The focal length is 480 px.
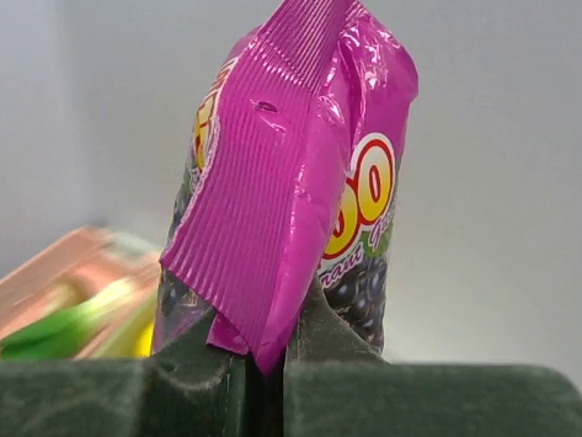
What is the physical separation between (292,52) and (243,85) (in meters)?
0.019

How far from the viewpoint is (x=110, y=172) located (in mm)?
932

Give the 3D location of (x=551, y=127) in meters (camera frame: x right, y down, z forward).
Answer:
(0.286, -0.100, 0.520)

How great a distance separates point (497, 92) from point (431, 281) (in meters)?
0.285

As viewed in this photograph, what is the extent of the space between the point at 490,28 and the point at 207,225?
1.689ft

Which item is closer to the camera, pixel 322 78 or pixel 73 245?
pixel 322 78

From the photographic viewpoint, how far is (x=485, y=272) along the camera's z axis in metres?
0.647

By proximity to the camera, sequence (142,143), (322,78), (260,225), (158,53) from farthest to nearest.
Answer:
(142,143) > (158,53) > (322,78) > (260,225)

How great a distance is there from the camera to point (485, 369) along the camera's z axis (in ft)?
0.110

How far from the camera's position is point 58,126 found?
870mm

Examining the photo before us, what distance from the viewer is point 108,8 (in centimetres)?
73.9

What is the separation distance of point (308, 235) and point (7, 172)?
864 mm

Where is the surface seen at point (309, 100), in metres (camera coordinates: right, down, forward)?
(0.004, -0.027, 0.112)

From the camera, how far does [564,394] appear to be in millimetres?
33

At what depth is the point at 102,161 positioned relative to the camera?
36.52 inches

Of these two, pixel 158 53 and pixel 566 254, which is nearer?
pixel 566 254

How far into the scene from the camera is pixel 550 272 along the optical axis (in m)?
0.601

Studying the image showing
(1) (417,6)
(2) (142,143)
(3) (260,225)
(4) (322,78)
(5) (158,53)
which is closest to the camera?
(3) (260,225)

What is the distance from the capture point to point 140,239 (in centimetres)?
99.0

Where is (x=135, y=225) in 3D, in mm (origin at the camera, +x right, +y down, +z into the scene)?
(-312, 15, 976)

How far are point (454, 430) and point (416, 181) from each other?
62.2 centimetres

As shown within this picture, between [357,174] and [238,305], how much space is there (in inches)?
2.29
